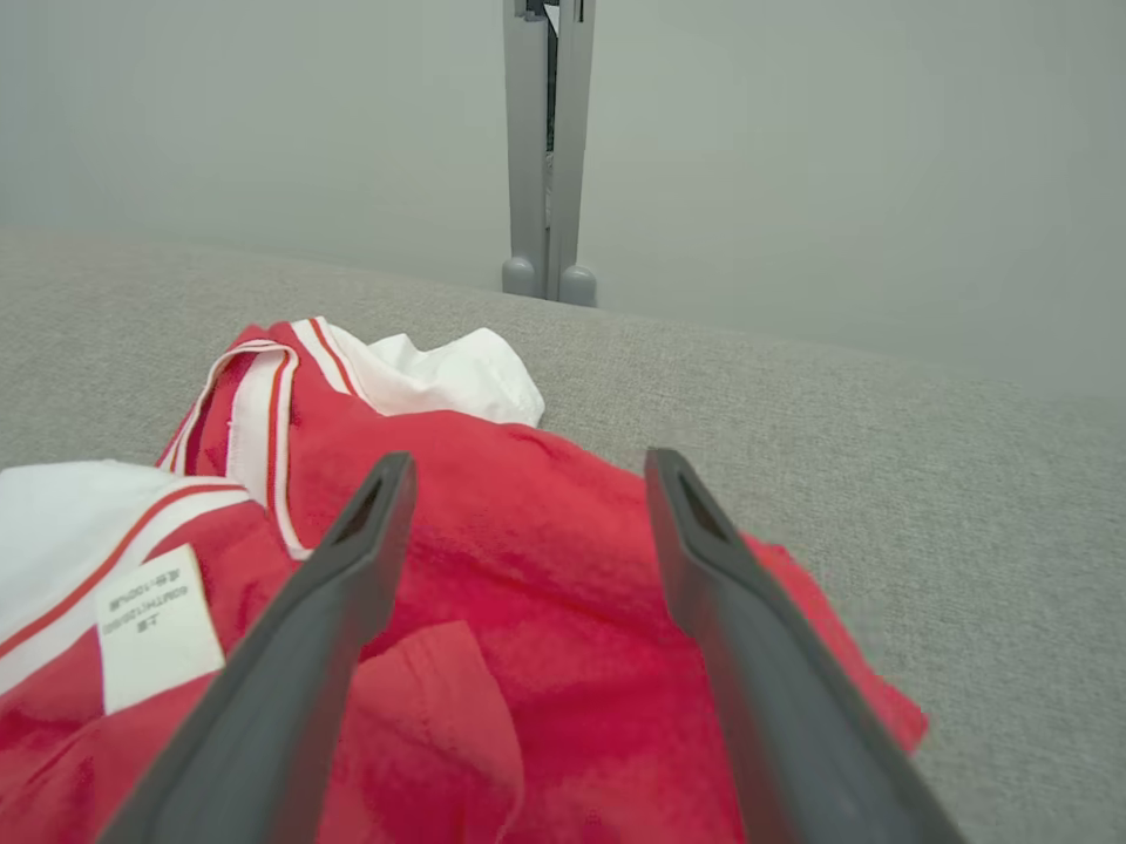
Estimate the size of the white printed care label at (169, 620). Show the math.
True size ≈ 2.7 cm
Edge pixels: (101, 648), (207, 606)
Size in the image = sqrt((207 - 101)^2 + (648 - 606)^2) = 114 px
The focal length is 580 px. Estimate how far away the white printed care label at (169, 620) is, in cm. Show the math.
Depth = focal length * true size / size in the image = 580 * 2.7 / 114 = 13.7 cm
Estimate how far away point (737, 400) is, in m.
0.281
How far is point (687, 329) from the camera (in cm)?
34.2
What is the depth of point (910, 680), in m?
0.180
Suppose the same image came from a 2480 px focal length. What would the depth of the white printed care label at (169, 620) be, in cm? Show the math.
Depth = focal length * true size / size in the image = 2480 * 2.7 / 114 = 58.7 cm
